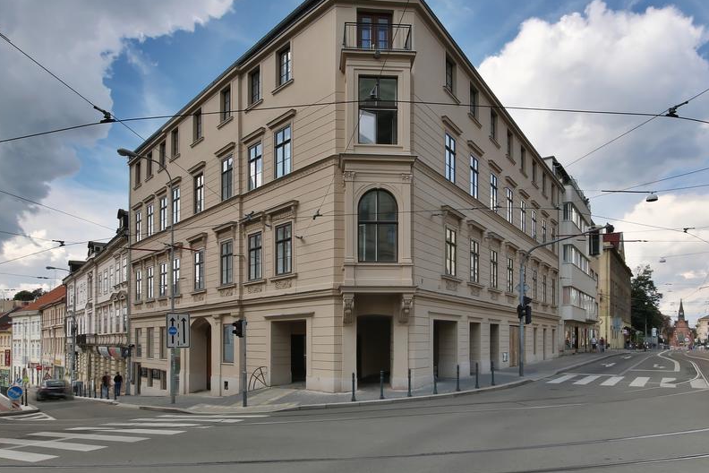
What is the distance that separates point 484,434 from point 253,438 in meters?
4.38

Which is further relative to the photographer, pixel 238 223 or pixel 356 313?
pixel 238 223

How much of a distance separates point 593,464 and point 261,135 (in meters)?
19.9

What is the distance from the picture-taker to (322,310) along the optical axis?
21197mm

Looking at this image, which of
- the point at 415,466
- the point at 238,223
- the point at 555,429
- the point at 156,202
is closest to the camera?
the point at 415,466

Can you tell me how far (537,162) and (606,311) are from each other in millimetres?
43774

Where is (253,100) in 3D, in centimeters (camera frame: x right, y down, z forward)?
(-448, -604, 2673)

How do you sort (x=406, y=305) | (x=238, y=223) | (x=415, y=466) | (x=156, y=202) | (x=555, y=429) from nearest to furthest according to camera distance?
(x=415, y=466) → (x=555, y=429) → (x=406, y=305) → (x=238, y=223) → (x=156, y=202)

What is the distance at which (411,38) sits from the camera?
71.6 ft

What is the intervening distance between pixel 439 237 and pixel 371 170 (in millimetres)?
4448

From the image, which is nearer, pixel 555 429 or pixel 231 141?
pixel 555 429

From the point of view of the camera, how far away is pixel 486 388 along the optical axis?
69.4 feet

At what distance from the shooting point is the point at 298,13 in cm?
2364

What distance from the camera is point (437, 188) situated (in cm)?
2384

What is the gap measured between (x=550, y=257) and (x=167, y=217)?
2733 cm

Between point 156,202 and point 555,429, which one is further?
point 156,202

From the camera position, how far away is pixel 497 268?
104 ft

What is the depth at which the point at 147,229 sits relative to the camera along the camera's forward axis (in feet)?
124

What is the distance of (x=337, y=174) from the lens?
21260 millimetres

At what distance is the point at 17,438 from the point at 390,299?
1191 centimetres

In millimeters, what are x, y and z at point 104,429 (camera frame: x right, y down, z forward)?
(-5988, 4608, 14660)

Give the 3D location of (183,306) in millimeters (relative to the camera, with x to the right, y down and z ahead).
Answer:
(-8852, 3633, 31584)

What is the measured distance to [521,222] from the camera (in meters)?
37.1
